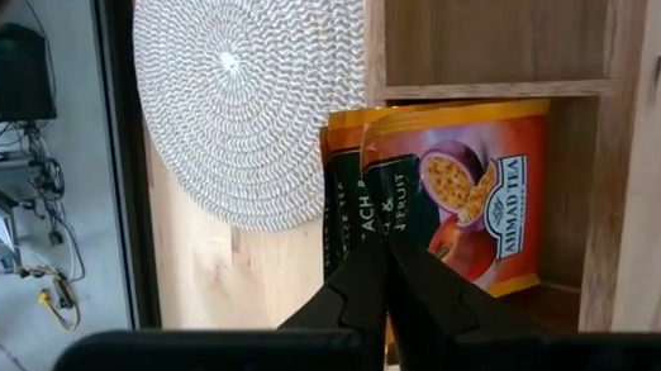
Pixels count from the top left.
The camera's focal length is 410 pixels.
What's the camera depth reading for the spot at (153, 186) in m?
0.324

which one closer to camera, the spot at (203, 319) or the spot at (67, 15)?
spot at (203, 319)

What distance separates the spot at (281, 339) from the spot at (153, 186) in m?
0.317

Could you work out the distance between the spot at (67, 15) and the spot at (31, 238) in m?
1.387

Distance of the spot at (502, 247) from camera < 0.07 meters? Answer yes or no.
No

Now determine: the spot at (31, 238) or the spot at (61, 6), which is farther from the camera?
spot at (31, 238)

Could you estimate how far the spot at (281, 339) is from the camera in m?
0.036

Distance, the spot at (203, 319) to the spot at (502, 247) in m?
0.258

